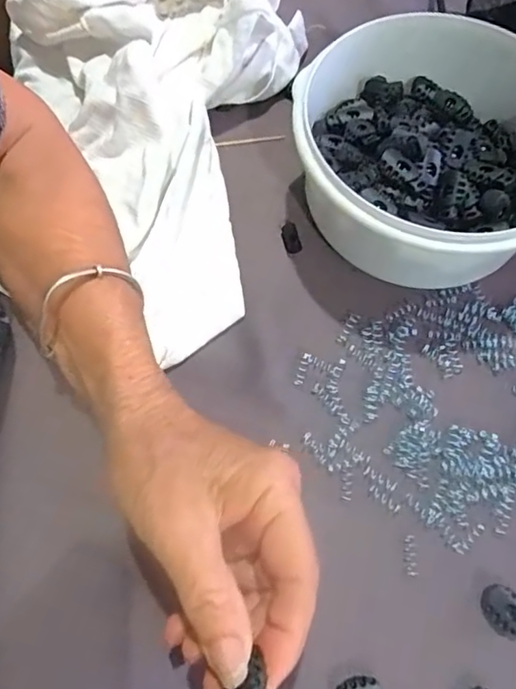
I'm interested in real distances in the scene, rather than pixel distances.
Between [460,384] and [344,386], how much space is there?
6.7 cm

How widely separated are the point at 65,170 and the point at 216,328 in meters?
0.120

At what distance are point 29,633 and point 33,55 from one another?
367mm

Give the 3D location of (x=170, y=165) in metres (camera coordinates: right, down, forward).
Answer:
(-0.055, -0.117, 0.339)

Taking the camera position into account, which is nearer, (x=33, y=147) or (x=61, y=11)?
(x=33, y=147)

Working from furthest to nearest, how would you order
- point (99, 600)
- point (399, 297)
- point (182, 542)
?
point (399, 297), point (99, 600), point (182, 542)

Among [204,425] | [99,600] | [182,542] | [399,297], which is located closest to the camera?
[182,542]

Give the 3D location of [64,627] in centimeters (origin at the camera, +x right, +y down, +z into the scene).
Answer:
(-8.8, 12.9, 26.4)

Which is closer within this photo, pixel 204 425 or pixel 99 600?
pixel 204 425

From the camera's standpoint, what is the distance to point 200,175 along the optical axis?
33.7 cm

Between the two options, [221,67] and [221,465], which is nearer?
[221,465]

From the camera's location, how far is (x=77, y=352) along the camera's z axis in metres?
0.265

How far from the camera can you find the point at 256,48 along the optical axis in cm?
35.4

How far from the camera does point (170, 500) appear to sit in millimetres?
219

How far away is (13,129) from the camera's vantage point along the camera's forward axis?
11.41 inches

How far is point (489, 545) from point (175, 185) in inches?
10.60

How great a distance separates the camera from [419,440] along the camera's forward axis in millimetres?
286

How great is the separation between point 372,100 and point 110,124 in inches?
6.63

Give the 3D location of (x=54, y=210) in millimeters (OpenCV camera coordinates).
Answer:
(-105, -71, 281)

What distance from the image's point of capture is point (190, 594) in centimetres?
20.8

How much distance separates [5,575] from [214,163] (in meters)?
0.257

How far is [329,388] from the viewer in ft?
0.982

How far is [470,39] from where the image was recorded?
302mm
